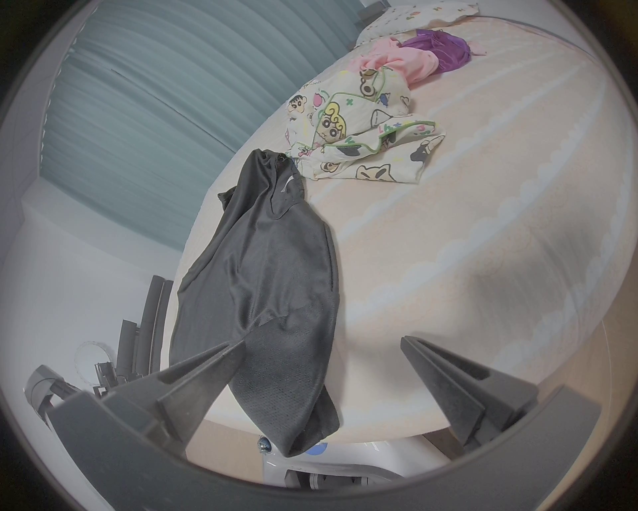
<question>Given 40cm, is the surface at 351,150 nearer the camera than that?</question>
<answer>yes</answer>
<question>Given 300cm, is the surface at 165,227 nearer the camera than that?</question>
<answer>yes</answer>
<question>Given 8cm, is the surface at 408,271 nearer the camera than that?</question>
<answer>no</answer>
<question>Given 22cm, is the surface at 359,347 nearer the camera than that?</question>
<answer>yes</answer>
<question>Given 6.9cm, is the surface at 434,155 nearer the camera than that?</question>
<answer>no</answer>
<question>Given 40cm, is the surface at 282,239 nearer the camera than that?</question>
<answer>yes</answer>
